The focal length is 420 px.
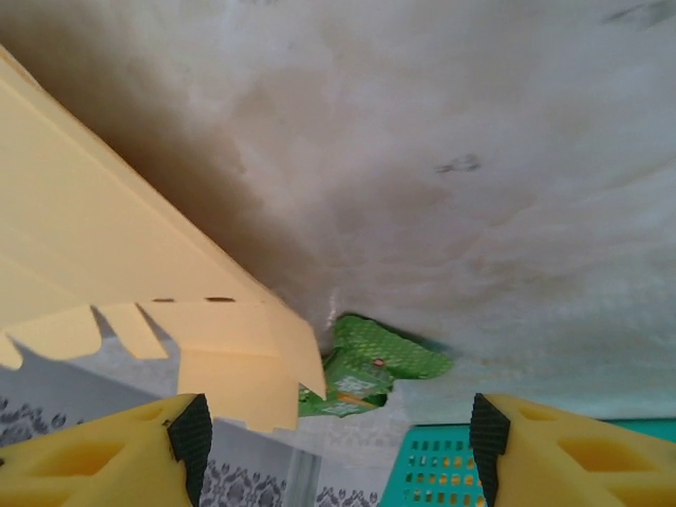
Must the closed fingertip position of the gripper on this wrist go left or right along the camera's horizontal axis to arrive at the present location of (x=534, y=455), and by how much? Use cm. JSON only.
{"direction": "right", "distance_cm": 3.1}

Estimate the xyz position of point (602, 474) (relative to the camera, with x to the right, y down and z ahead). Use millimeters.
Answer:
(38, 31, 59)

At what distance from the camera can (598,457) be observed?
0.231 feet

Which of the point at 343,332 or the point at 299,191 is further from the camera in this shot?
the point at 343,332

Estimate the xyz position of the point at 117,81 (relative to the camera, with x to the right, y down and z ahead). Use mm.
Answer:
(-64, -51, 118)

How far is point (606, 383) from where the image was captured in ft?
0.79

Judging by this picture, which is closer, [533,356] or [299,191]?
[299,191]

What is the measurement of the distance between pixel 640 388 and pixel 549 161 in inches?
7.60

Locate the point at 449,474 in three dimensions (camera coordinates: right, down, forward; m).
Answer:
(0.087, 0.170, 0.324)

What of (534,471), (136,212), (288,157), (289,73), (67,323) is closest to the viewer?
(534,471)

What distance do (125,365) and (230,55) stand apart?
356 mm

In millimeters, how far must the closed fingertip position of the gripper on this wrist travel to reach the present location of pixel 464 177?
80

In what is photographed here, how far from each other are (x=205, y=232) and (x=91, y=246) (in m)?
0.07

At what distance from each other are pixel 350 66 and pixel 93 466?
10.1 cm

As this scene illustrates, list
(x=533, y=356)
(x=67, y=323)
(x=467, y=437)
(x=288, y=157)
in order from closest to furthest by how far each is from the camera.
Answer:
(x=288, y=157) → (x=533, y=356) → (x=67, y=323) → (x=467, y=437)

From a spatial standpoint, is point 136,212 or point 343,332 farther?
point 343,332

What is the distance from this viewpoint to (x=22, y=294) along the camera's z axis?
260mm

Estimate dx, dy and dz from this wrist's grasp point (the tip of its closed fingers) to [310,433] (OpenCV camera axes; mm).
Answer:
(-34, 175, 403)

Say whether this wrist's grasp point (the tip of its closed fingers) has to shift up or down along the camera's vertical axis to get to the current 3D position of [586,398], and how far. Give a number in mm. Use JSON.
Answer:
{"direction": "down", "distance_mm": 55}

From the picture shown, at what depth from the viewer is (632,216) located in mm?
130

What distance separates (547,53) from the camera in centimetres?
9.4

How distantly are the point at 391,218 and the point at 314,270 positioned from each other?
5.2 centimetres

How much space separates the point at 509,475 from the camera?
0.245ft

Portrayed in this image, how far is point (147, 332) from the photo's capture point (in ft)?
0.86

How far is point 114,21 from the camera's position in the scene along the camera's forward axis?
10.3 cm

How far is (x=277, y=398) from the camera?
0.754 ft
